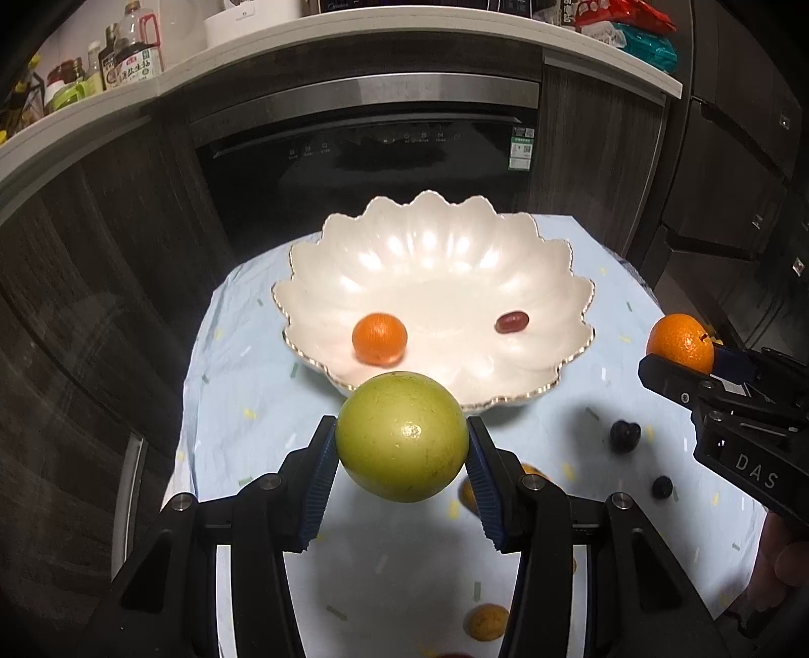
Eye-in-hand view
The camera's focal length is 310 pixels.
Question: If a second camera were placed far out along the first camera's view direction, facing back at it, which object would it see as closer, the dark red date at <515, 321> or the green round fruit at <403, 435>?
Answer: The dark red date.

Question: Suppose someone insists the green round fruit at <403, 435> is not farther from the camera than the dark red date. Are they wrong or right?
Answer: Right.

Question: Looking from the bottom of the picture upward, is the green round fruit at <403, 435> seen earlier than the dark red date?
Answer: Yes.

